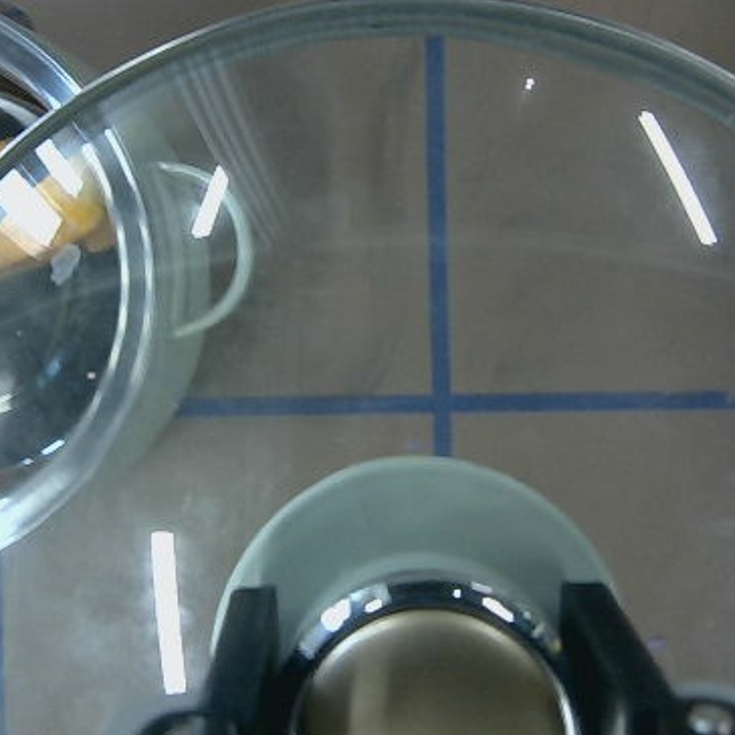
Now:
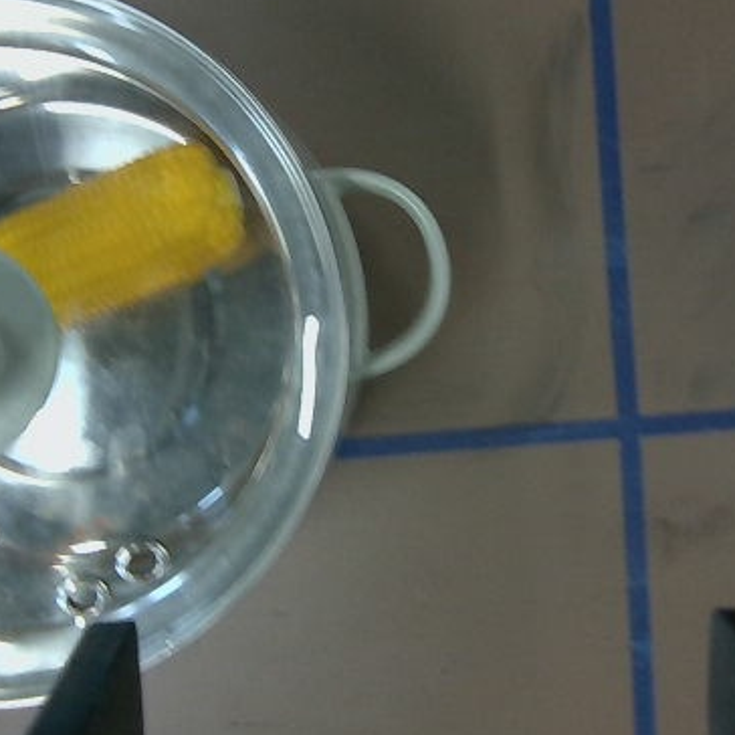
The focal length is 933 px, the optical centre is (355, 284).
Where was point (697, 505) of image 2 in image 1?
[493, 475]
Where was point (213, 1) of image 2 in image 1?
[99, 5]
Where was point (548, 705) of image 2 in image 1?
hidden
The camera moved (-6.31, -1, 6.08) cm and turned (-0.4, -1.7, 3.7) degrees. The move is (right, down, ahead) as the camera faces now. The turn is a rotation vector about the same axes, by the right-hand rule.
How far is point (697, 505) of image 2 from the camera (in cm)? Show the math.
Match in image 1: (493, 475)
Lens distortion: small
Without the rotation = (493, 475) rotated by (0.4, 1.7, -3.7) degrees = (533, 459)
Shift in x = 533 − 697 = -164 px
Pixels from centre = 533 − 355 = 178 px
Depth = (focal length × move right − pixels from centre × move ahead) / shift = (933 × (-6.31) − 178 × 6.08) / (-164) = (-5887.23 − 1082.24) / (-164) = -6969.47 / (-164) = 42.5 cm
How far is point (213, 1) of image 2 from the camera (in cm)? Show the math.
Match in image 1: (99, 5)
Lens distortion: small
Without the rotation = (99, 5) rotated by (0.4, 1.7, -3.7) degrees = (111, 16)
Shift in x = 111 − 213 = -102 px
Pixels from centre = 111 − 355 = -244 px
Depth = (focal length × move right − pixels from centre × move ahead) / shift = (933 × (-6.31) − (-244) × 6.08) / (-102) = (-5887.23 − (-1483.52)) / (-102) = -4403.71 / (-102) = 43.2 cm
